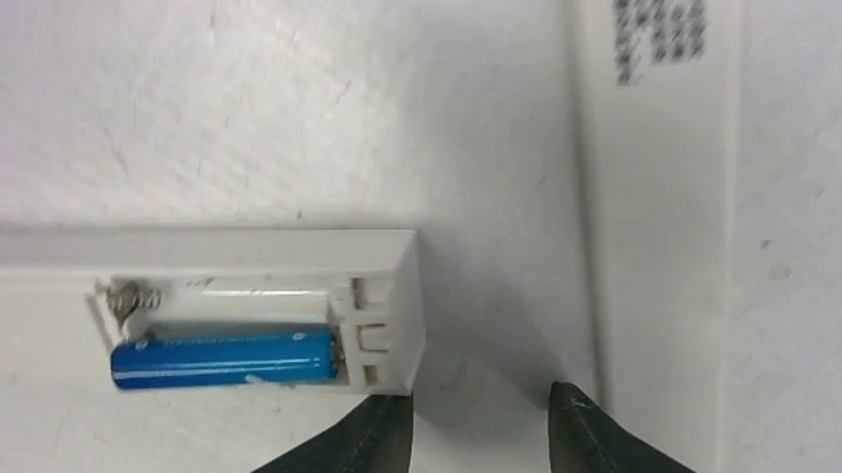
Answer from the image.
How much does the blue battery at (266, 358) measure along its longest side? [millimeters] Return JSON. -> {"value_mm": 44}
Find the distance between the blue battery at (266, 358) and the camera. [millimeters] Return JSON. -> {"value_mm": 120}
